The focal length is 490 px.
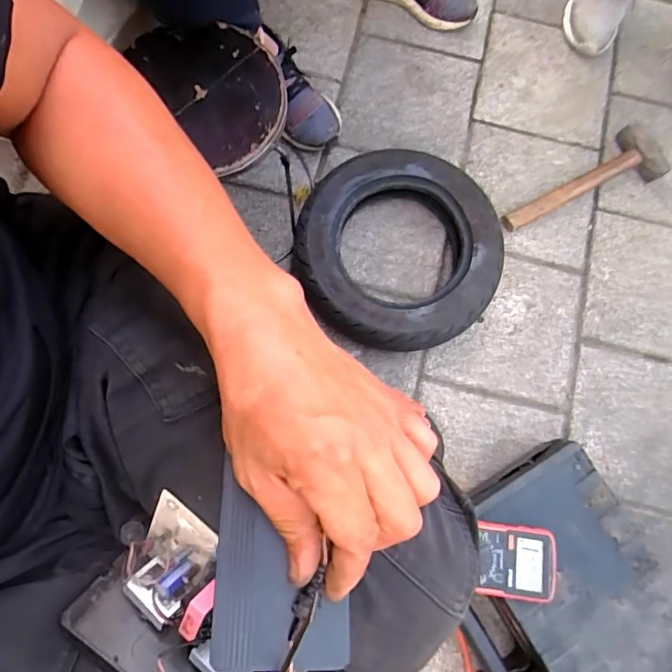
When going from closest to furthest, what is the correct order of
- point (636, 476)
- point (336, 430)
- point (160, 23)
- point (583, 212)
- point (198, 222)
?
point (336, 430) → point (198, 222) → point (160, 23) → point (636, 476) → point (583, 212)

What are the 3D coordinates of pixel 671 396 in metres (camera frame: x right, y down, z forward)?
(0.551, 0.099, 0.810)

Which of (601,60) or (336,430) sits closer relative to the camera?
(336,430)

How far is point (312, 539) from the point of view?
265mm

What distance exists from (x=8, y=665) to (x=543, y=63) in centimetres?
111.8

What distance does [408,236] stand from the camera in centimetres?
86.3

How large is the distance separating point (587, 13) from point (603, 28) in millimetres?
43

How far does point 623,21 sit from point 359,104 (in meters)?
0.518

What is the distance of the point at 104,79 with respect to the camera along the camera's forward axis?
0.290 m

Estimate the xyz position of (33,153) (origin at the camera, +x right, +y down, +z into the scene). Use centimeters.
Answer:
(-17.8, -10.8, 29.0)

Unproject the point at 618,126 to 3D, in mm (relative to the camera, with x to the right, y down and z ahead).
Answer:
(511, -380, 892)

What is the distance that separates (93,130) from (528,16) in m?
0.984

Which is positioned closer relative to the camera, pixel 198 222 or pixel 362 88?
pixel 198 222

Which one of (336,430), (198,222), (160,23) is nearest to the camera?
(336,430)

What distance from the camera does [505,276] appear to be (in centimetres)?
84.5

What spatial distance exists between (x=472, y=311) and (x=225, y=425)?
573mm

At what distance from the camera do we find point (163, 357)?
0.333 metres

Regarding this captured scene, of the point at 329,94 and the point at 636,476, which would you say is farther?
the point at 329,94

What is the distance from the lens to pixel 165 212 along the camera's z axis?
0.914ft

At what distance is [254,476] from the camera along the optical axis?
26.1 centimetres

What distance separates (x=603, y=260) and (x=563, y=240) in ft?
0.259

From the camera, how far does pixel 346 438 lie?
23.8 cm

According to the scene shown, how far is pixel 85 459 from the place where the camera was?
34.6 cm
